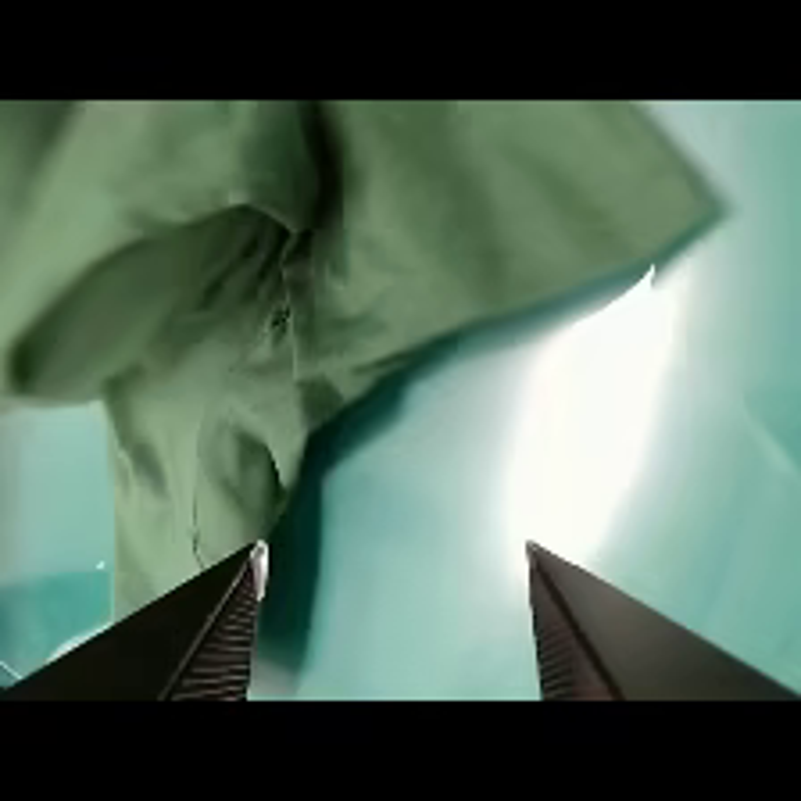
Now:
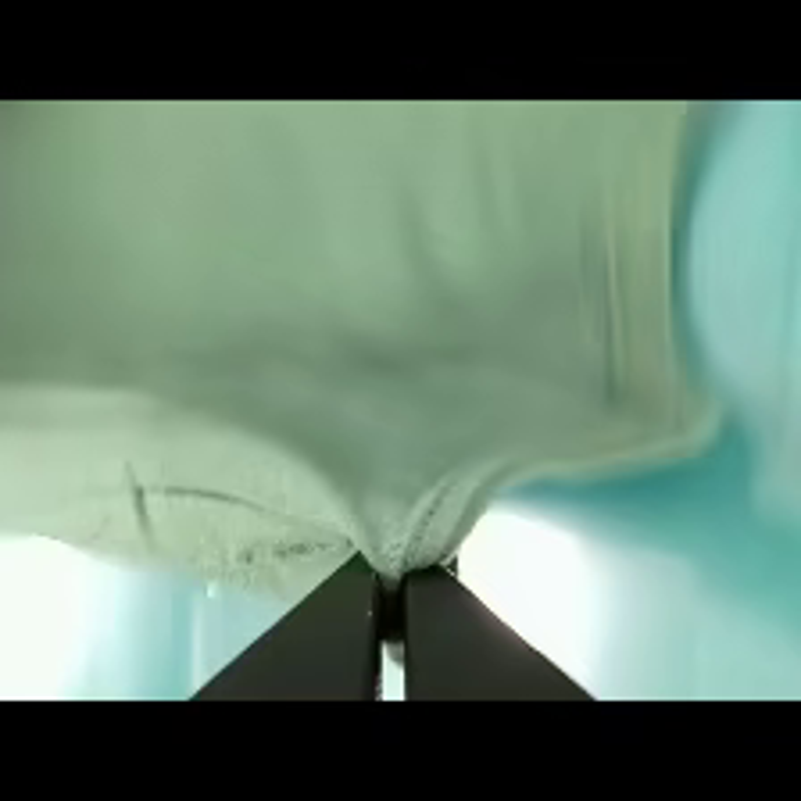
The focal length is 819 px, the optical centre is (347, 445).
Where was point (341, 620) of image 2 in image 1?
on the gripper
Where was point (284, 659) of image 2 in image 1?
on the gripper
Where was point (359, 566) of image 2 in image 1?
on the gripper
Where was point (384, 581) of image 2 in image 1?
on the gripper
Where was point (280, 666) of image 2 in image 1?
on the gripper
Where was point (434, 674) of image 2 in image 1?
on the gripper
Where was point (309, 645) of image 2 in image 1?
on the gripper
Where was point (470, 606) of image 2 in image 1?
on the gripper
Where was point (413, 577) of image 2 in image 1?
on the gripper
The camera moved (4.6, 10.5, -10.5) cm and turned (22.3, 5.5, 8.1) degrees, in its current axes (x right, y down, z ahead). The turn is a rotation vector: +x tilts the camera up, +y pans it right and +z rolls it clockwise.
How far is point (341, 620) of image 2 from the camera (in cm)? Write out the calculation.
Match in image 1: it moves with the camera, so can't triangulate
Depth by eye ~ 12.8 cm
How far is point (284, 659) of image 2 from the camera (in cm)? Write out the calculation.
Match in image 1: it moves with the camera, so can't triangulate
Depth by eye ~ 11.4 cm
